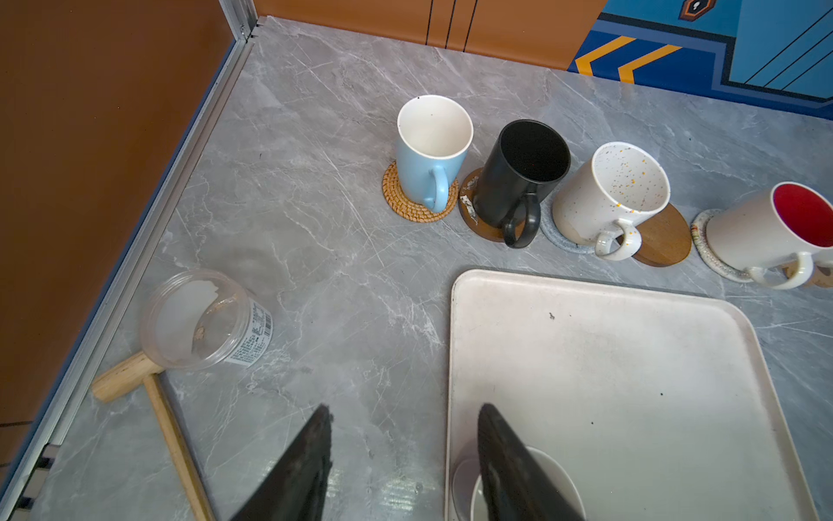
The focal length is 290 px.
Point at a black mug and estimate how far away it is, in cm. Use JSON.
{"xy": [527, 163], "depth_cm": 37.4}
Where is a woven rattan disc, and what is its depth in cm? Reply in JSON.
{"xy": [414, 212], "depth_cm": 39.2}
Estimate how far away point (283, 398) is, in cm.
30.3
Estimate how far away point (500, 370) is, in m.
0.33
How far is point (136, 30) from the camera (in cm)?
36.0
